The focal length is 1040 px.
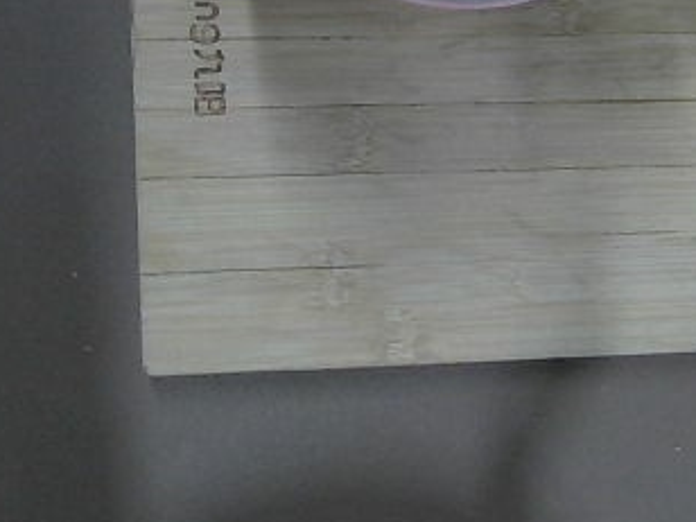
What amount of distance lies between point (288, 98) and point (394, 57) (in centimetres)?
3.7

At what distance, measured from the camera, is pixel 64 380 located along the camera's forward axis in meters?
0.362

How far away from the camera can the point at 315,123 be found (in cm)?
33.8

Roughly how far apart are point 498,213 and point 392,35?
0.068 metres

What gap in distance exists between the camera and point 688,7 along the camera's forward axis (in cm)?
33.8

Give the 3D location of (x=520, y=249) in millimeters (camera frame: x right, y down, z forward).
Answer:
(58, -4, 346)

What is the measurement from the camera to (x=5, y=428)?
36.3cm

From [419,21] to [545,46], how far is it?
0.043 metres

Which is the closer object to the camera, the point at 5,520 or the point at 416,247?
the point at 416,247

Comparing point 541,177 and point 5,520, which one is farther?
point 5,520

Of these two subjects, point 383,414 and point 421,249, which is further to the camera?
point 383,414

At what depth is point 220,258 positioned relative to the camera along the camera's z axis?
13.47 inches

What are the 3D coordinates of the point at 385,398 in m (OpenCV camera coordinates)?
(0.013, 0.047, 0.366)

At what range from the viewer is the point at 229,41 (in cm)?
33.4

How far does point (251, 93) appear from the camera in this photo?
336 mm

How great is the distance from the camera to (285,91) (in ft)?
1.103

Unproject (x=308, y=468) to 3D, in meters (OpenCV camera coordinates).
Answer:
(-0.013, 0.071, 0.368)

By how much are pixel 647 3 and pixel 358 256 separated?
12.8 centimetres

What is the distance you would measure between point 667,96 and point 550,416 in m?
0.118

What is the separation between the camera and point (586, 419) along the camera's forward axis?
369 millimetres

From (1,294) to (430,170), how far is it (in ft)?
0.489
